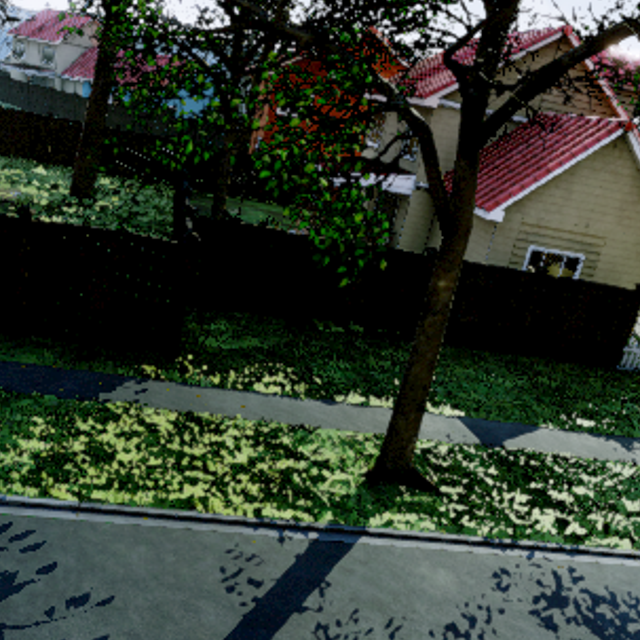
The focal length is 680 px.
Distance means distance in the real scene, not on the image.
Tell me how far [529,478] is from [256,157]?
29.0 feet

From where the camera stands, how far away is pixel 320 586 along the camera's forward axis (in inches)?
331

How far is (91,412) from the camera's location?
35.9 feet

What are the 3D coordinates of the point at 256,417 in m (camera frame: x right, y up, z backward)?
(-1.19, -1.77, -12.13)

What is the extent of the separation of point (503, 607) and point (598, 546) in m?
2.85

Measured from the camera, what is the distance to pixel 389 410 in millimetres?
13750

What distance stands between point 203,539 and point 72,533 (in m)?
1.67

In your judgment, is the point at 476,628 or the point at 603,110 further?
the point at 603,110

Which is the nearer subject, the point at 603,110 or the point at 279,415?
the point at 279,415

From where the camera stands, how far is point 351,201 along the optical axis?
24.4 ft

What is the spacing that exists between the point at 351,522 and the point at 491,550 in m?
2.11

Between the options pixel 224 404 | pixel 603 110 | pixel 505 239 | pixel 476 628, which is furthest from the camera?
pixel 603 110

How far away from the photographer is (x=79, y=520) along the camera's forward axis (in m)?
8.51

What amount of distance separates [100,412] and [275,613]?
190 inches

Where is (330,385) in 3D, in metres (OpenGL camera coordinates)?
(0.16, -1.40, -14.25)

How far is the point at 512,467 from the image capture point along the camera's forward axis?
1249 centimetres

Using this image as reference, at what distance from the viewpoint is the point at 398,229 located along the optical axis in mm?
26898

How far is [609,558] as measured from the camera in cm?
1067

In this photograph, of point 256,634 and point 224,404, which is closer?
point 256,634

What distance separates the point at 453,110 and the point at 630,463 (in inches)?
611

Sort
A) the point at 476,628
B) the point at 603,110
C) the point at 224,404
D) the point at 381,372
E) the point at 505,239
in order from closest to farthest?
the point at 476,628
the point at 224,404
the point at 381,372
the point at 505,239
the point at 603,110

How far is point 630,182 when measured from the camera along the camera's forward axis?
72.7 ft

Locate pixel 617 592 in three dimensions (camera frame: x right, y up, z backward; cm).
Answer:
(414, -385, -982)
